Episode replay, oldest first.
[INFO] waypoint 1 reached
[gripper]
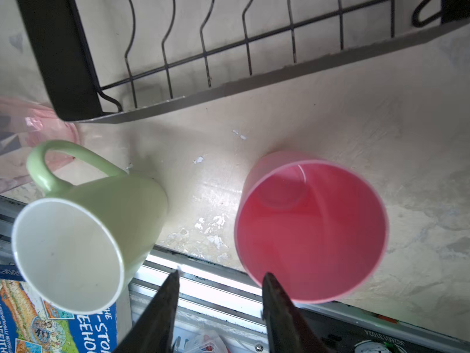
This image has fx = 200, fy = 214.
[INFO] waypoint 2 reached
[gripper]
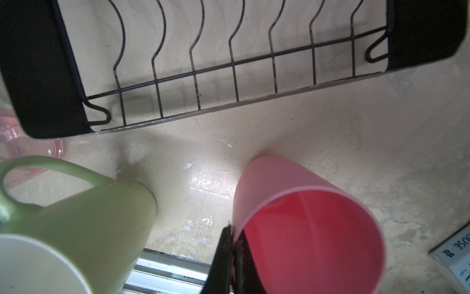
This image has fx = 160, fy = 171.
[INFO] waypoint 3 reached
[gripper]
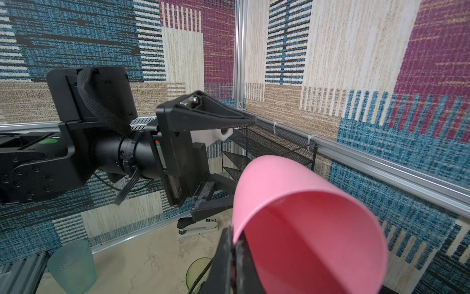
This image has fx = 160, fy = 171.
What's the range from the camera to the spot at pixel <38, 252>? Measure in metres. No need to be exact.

0.54

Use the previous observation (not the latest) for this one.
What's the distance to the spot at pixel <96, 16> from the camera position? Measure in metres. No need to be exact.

0.16

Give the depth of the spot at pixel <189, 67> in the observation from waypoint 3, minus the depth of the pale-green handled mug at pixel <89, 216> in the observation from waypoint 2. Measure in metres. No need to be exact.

0.48

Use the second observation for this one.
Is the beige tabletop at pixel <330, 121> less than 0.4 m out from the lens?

Yes.

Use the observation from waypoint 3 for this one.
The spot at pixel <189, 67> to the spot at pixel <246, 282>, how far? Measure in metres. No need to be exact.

0.64

